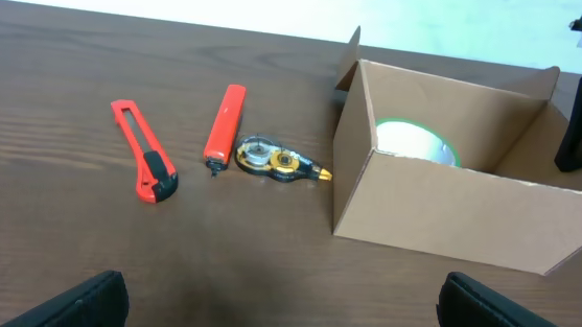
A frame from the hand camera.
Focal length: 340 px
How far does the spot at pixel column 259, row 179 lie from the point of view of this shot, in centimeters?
32.4 centimeters or so.
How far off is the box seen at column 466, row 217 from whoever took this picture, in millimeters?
It's roughly 262 millimeters from the lens.
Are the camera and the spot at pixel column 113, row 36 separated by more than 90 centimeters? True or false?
False
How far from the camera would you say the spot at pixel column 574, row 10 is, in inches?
It's about 24.6 inches away.
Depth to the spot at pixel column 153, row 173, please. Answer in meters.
0.285 meters or so.
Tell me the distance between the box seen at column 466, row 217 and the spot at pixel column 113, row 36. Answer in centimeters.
About 50.1 centimeters apart.
